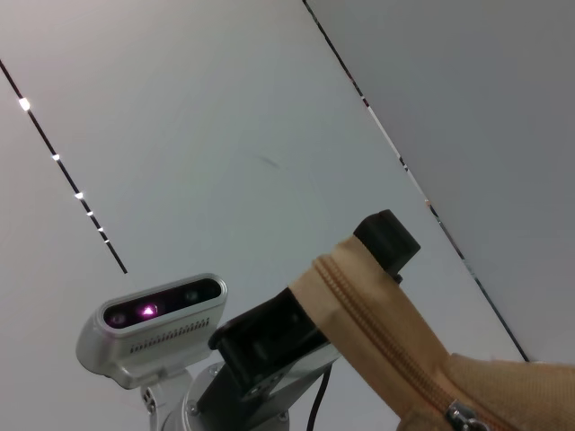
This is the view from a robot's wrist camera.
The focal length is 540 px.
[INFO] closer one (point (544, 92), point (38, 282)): point (544, 92)
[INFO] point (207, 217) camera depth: 28.6 in
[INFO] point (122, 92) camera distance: 28.5 in
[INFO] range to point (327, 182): 30.2 in
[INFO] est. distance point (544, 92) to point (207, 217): 16.9 in
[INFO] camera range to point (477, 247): 30.5 in
